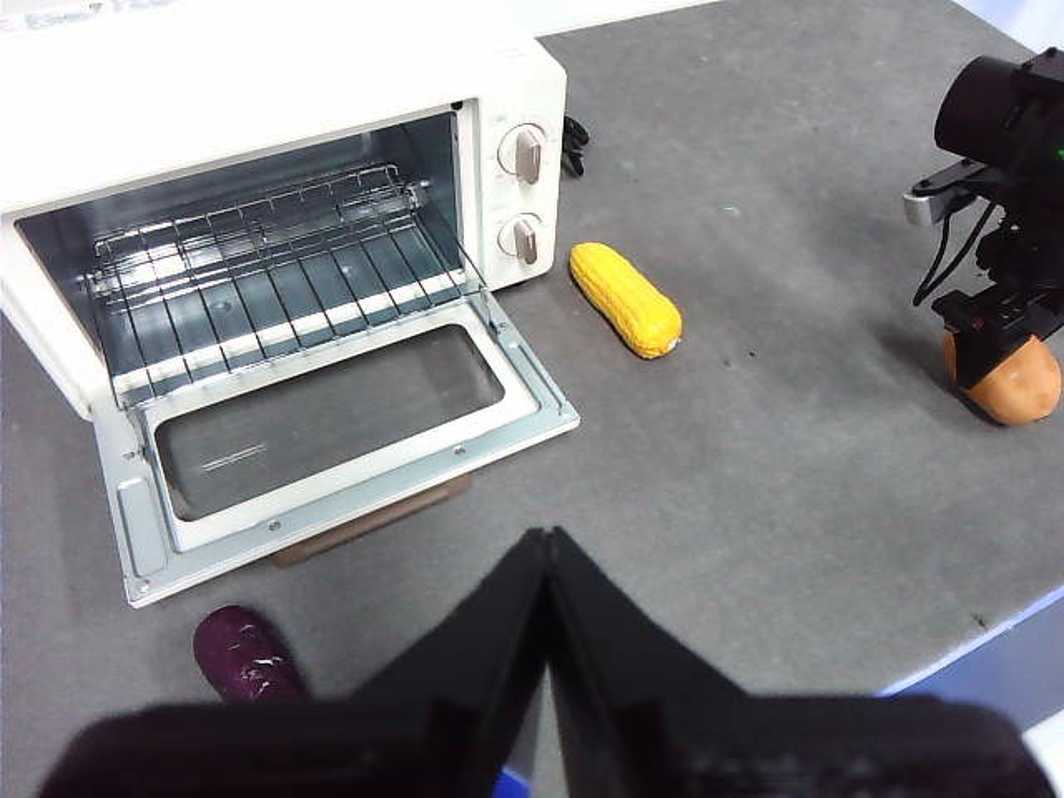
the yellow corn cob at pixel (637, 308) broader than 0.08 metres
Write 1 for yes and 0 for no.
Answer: 0
